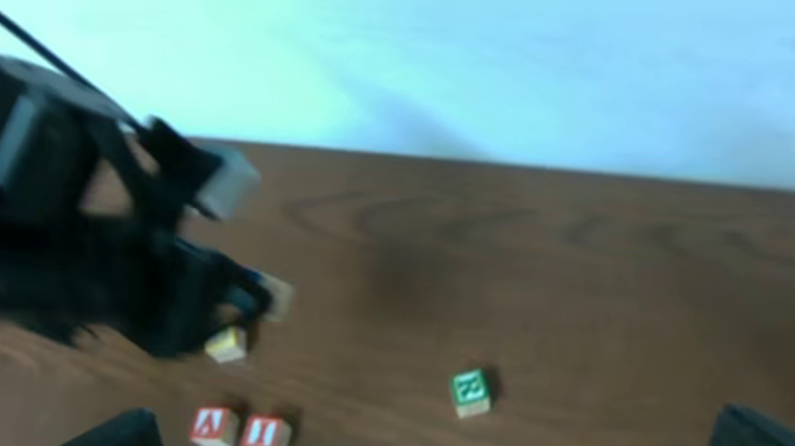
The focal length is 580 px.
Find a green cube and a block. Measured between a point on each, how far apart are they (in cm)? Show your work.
Green cube: pixel (470, 384), depth ≈ 51.9 cm
Block: pixel (216, 422), depth ≈ 52.9 cm
Offset in the image plane ≈ 23.6 cm
Depth offset = 52.9 − 51.9 = 1.0 cm
Distance = √(offset in the image plane² + depth offset²) = √(23.6² + 1.0²) = 23.6 cm
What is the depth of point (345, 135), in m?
0.77
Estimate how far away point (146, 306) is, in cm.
33.0
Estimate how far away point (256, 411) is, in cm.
56.2
